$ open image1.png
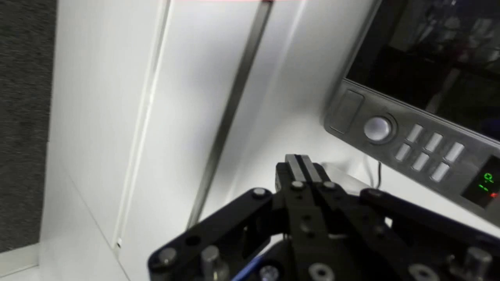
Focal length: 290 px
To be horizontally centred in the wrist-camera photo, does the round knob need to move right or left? left
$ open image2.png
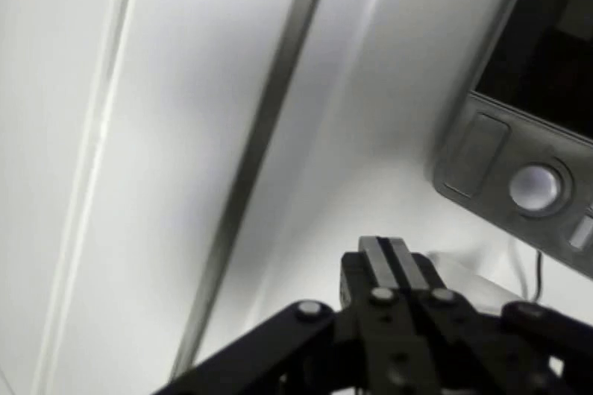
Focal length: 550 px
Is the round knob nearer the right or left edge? right
